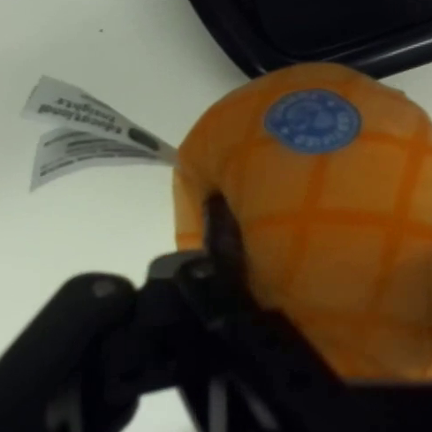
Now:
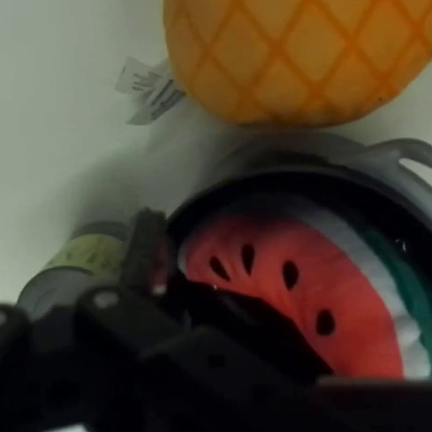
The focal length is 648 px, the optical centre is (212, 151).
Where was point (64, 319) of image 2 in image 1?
on the gripper
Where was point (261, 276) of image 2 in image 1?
out of view
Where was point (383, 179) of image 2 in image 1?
out of view
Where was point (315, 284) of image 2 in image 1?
out of view
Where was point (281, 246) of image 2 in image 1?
out of view
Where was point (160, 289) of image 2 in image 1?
on the gripper
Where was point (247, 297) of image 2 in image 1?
out of view
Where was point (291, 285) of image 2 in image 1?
out of view
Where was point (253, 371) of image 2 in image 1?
on the gripper
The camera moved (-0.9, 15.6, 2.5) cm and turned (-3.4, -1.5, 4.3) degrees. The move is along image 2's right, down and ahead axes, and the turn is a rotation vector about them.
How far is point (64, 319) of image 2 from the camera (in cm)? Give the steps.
In image 1: it moves with the camera, so can't triangulate
Depth ~ 11.7 cm
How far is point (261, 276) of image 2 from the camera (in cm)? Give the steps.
In image 1: out of view, so can't triangulate
Depth ~ 23.2 cm
